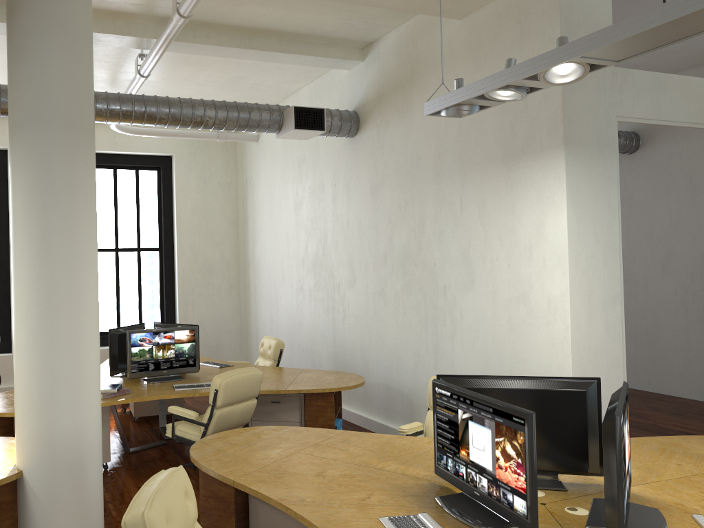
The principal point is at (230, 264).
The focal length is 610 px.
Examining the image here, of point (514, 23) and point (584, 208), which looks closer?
point (584, 208)

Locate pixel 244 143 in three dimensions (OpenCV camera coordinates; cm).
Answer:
(25, -212, 1071)

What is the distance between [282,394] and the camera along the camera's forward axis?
614 centimetres

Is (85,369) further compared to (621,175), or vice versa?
(621,175)

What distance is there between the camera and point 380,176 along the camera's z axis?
6836 mm

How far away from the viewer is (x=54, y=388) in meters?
3.56

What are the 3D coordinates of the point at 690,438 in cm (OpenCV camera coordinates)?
(295, 112, 391)

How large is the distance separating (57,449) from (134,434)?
3.69 meters

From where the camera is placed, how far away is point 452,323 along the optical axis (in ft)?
19.0

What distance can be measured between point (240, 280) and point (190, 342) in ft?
14.5

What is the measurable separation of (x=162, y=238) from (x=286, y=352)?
10.4 feet

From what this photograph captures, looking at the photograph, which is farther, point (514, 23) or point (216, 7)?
point (216, 7)

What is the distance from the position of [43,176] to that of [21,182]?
5.8 inches

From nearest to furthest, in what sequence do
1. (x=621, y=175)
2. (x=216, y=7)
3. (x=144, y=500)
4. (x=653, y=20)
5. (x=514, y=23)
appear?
(x=144, y=500) < (x=653, y=20) < (x=514, y=23) < (x=216, y=7) < (x=621, y=175)

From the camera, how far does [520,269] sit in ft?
16.4

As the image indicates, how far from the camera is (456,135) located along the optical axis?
5678mm

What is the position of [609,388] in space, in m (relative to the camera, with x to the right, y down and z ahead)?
(2.92, 0.96, 4.69)

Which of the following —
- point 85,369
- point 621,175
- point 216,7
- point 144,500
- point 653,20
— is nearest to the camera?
point 144,500

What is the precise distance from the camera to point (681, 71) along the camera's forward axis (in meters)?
8.26

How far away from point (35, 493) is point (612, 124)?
4.94 meters

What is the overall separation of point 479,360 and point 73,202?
152 inches

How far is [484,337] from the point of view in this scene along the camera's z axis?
212 inches

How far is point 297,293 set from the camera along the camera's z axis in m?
8.87
